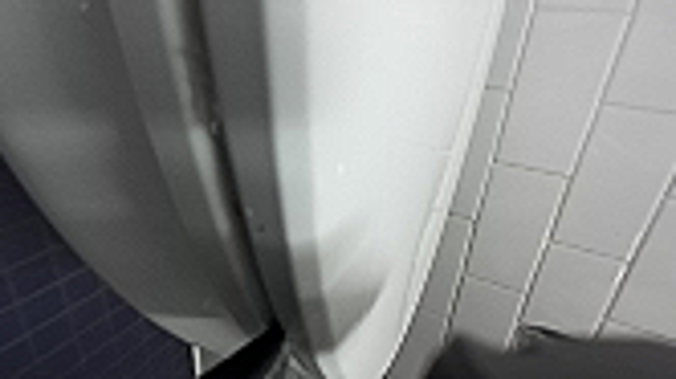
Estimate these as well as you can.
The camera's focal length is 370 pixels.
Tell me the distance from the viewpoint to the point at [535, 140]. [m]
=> 0.378 meters.
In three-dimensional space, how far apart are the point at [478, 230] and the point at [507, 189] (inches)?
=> 2.3 inches.
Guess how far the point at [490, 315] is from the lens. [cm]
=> 45.7 centimeters.
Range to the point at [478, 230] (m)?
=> 0.431 meters.
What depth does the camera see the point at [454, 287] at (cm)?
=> 46.7 centimeters.
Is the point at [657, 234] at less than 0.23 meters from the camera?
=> No.
